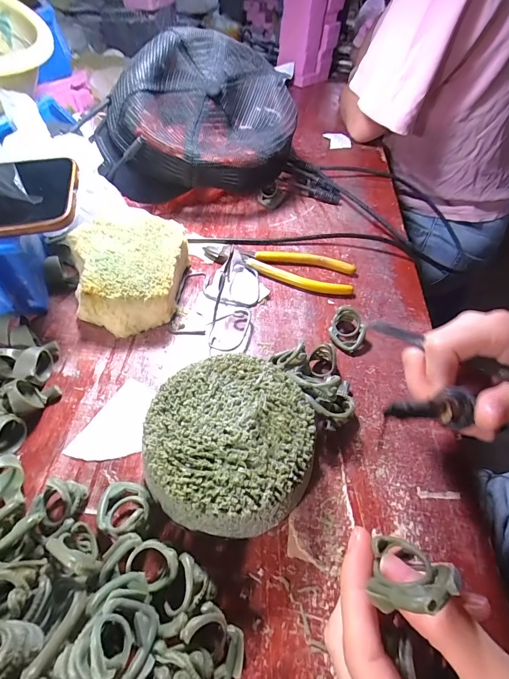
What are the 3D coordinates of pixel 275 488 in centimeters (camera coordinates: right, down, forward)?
(1.1, 8.0, 18.0)

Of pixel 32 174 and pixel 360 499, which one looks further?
pixel 32 174

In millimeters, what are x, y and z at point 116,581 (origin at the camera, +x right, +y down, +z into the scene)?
(-68, 119, 165)

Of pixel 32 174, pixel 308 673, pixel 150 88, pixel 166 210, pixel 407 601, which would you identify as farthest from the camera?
pixel 166 210

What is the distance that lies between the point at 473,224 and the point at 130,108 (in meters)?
0.59

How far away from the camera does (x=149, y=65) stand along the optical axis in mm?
325

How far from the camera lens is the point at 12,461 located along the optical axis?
0.20 metres

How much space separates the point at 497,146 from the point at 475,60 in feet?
0.44

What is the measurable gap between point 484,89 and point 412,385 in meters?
0.46

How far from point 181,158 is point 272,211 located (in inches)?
4.87

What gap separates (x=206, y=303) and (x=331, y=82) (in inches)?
27.65

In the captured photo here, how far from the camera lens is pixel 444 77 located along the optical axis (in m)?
0.42

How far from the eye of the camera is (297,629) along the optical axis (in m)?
0.18

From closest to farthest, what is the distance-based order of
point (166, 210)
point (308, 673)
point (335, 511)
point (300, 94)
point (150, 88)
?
point (308, 673), point (335, 511), point (150, 88), point (166, 210), point (300, 94)

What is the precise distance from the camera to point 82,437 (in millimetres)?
230

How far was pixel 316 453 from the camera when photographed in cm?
23.4

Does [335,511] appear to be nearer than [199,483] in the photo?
No

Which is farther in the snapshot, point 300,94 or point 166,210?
point 300,94

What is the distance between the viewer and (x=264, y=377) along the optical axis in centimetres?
22.2

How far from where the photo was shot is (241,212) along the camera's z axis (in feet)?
1.35

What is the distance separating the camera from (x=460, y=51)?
1.298ft

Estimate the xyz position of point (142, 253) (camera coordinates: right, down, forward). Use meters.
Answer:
(-0.097, -0.074, 0.290)

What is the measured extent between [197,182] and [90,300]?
18.3 cm
